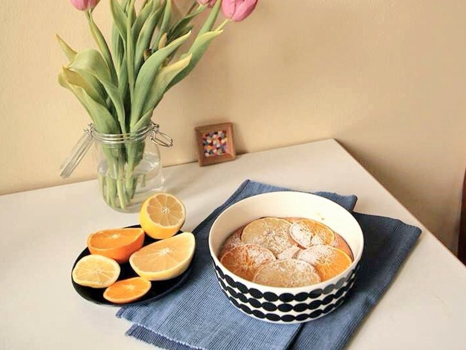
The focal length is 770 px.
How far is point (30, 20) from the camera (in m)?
1.20
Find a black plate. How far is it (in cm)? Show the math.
Pixel: (129, 273)
Edges: (72, 285), (187, 275)
Size in pixels = sqrt((187 - 72)**2 + (285 - 275)**2) = 115 px
Physical size ~ 15.8 cm
Distance = focal length * physical size / size in pixels = 770 * 15.8 / 115 = 105.8 cm
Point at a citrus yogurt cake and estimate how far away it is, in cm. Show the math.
Pixel: (285, 252)
Edges: (220, 250), (351, 254)
Size in pixels = sqrt((351 - 220)**2 + (254 - 250)**2) = 131 px
Physical size ~ 18.6 cm
Distance = focal length * physical size / size in pixels = 770 * 18.6 / 131 = 109.3 cm
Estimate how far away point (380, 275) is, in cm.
109.0
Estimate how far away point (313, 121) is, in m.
1.45
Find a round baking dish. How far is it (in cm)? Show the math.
Pixel: (289, 296)
Edges: (211, 255), (359, 260)
Size in pixels = sqrt((359 - 211)**2 + (260 - 255)**2) = 148 px
Physical size ~ 19.7 cm
Distance = focal length * physical size / size in pixels = 770 * 19.7 / 148 = 102.5 cm
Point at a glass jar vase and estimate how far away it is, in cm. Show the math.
Pixel: (124, 164)
Edges: (68, 157), (162, 170)
Size in pixels = sqrt((162 - 68)**2 + (170 - 157)**2) = 95 px
Physical size ~ 15.0 cm
Distance = focal length * physical size / size in pixels = 770 * 15.0 / 95 = 121.6 cm
